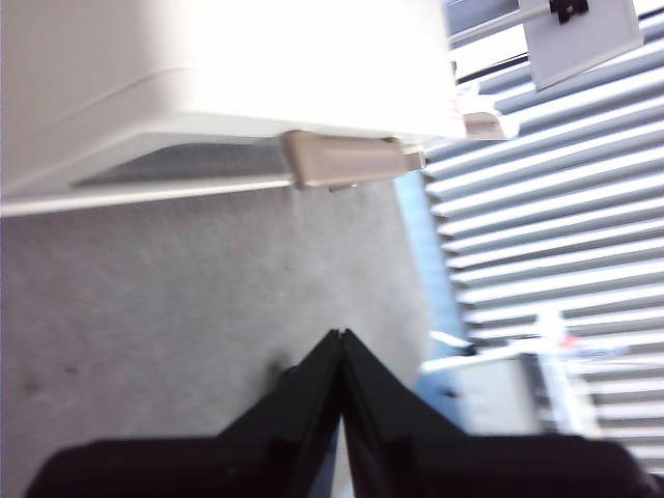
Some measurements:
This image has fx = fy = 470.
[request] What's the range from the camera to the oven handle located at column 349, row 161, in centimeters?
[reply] Somewhere near 25.6 centimeters.
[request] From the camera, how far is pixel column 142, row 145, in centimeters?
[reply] Somewhere near 17.6 centimeters.
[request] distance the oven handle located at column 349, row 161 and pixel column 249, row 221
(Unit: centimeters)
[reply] Looks like 23.1 centimeters.
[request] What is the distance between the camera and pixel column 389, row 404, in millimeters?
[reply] Roughly 88 millimeters from the viewpoint.
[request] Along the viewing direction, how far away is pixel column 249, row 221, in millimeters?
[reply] Pixel column 249, row 221 sits about 466 millimeters away.
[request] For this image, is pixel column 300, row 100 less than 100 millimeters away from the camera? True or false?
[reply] False
